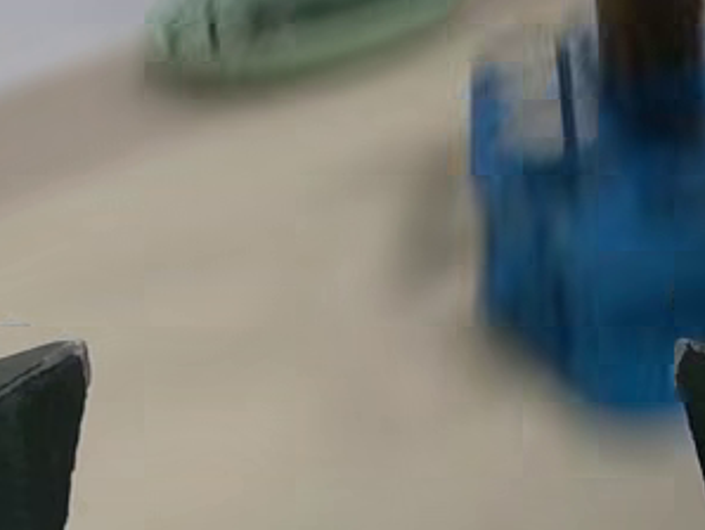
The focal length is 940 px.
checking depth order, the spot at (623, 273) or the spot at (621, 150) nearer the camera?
The spot at (623, 273)
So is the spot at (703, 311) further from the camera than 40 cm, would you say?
No
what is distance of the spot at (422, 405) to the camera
24.1 cm
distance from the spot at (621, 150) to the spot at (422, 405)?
8.7 cm
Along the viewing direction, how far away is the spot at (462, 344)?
26.0 cm
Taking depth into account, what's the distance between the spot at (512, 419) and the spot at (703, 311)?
5.3 cm
